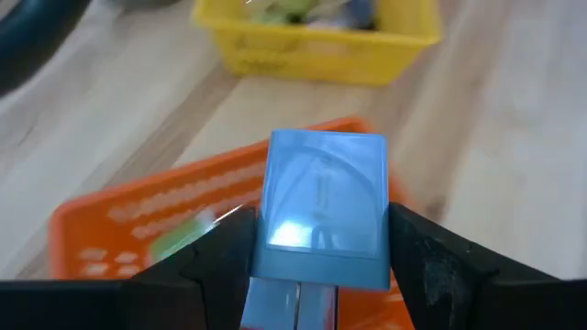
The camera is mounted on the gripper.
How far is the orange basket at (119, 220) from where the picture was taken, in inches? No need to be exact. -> About 6 in from the camera.
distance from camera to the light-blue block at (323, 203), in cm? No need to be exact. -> About 10 cm.
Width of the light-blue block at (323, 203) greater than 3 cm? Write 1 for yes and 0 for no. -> 1
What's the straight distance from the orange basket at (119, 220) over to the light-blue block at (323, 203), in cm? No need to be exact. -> I get 11 cm.
